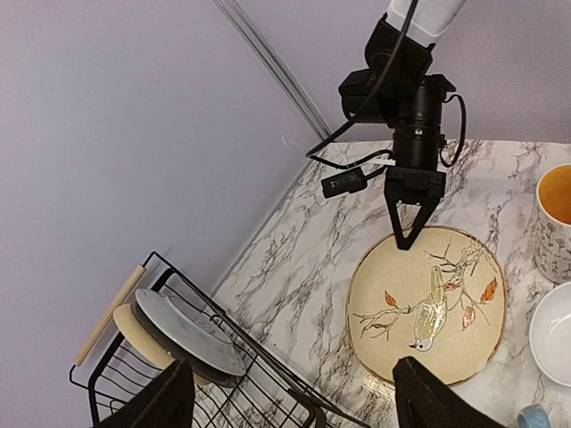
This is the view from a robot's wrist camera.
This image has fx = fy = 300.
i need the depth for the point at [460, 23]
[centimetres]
About 36.2 centimetres.
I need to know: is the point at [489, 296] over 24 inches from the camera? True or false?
false
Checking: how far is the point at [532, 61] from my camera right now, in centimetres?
Estimated at 32.6 centimetres.
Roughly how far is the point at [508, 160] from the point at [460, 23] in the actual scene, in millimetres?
roughly 241 millimetres
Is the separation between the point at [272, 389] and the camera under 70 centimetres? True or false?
true
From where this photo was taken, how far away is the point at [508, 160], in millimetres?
413 millimetres or so.
